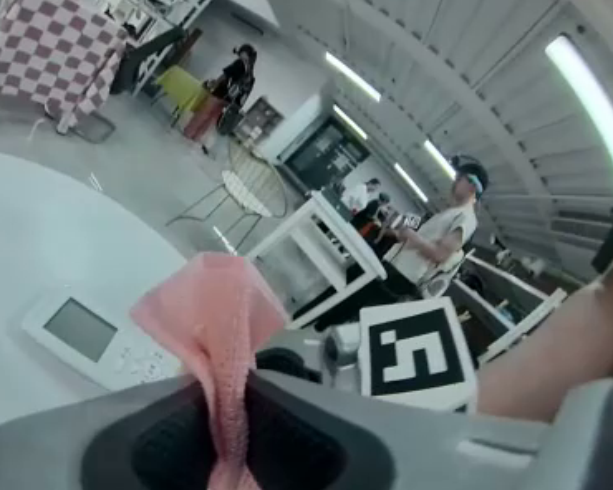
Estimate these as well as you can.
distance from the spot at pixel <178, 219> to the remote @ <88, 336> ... 169.5 centimeters
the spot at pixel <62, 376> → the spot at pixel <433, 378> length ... 23.7 centimeters
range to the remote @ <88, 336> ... 13.3 centimeters
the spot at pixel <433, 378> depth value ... 13.0 centimeters
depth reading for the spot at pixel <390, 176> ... 511.4 centimeters
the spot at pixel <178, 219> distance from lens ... 162.9 centimeters
